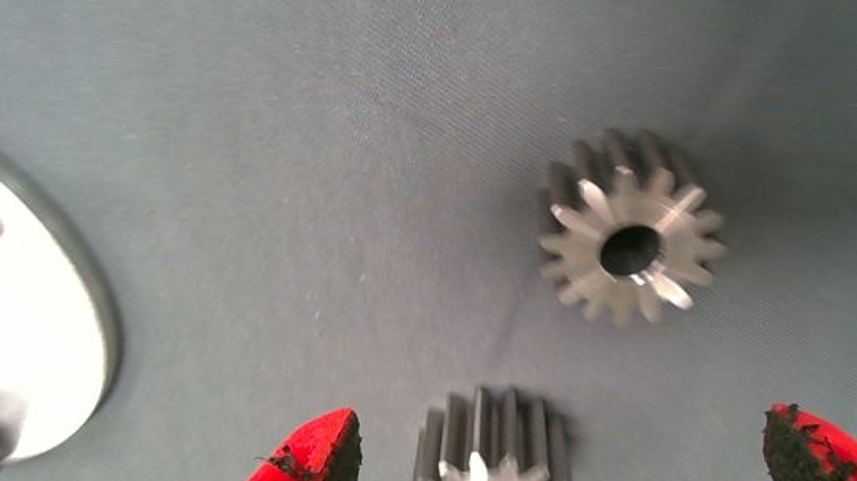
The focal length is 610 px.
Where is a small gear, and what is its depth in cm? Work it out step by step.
Location: (625, 242)
Opposite edges: (552, 231), (722, 221)
Size in pixels = sqrt((722 - 552)^2 + (231 - 221)^2) = 170 px
Real size ≈ 3.8 cm
Distance = focal length * real size / size in pixels = 610 * 3.8 / 170 = 13.6 cm
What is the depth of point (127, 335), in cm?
17.6
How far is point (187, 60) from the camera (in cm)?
13.6
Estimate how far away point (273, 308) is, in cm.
17.4
